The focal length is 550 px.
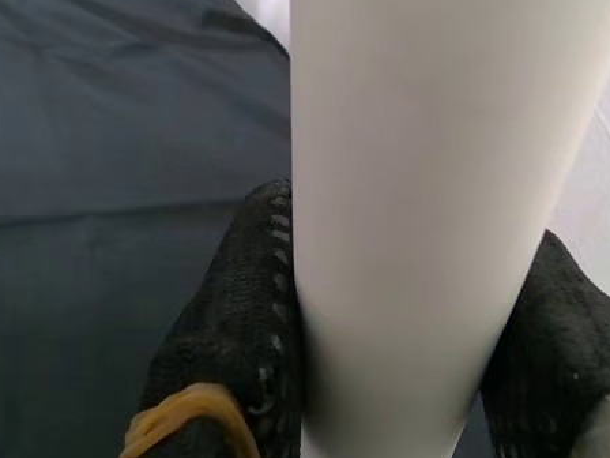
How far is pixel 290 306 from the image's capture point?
0.068 meters

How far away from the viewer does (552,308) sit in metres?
0.063

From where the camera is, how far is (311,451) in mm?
88

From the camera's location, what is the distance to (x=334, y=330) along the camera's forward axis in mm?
67

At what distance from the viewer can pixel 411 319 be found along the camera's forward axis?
61mm

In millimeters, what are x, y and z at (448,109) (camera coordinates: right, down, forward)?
(13, -11, 50)

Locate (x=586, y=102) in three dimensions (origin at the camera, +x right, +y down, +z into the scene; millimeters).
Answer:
(28, -12, 52)

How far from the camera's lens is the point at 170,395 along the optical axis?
5.9 cm

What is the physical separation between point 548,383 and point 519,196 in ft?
0.072

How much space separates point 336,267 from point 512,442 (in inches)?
1.20

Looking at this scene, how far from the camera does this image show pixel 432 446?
0.079 metres

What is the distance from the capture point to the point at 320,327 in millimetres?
69

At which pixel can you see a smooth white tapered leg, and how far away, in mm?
(469, 71), 50 mm
